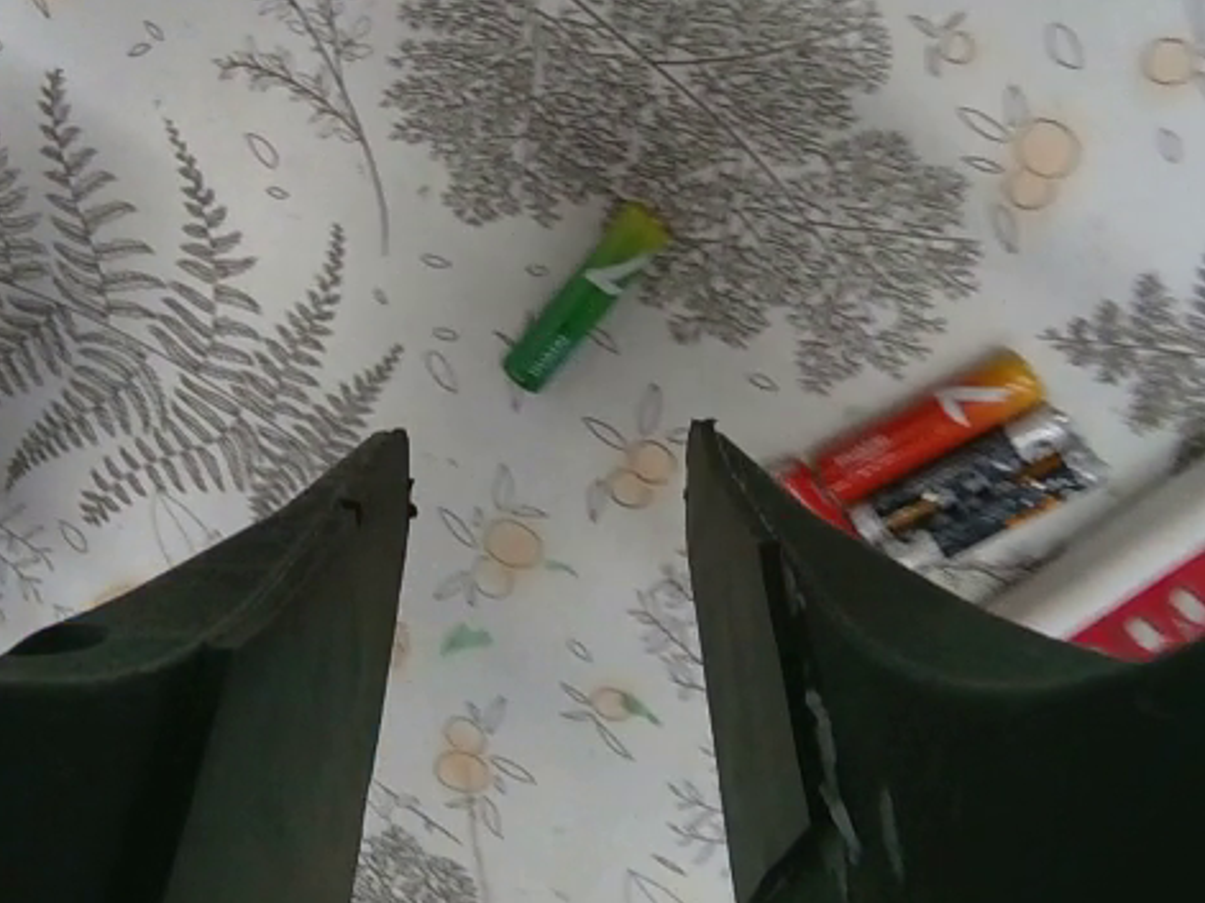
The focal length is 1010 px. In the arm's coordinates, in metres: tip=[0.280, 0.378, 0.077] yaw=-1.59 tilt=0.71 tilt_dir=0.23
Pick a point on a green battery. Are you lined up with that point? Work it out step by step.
Green battery: pixel (638, 236)
Spot straight below the gripper: (610, 365)
Offset right in the image ≈ 0.006 m
Offset up in the image ≈ 0.027 m
Image right, in the arm's axes = (cos(yaw), sin(yaw)) = (cos(-1.59), sin(-1.59)) = (-0.019, -1.000)
Image up, in the arm's axes = (-sin(yaw), cos(yaw)) = (1.000, -0.019)
Move = offset right × image right + offset up × image up = 0.006 × (-0.019, -1.000) + 0.027 × (1.000, -0.019) = (0.027, -0.007) m
Target = tip + move = (0.280, 0.378) + (0.027, -0.007) = (0.307, 0.371) m
Length of the move = √(0.027² + (-0.007)²) = 0.028 m
Lined up (within 0.02 m)? 0.028 ≥ 0.02, so no
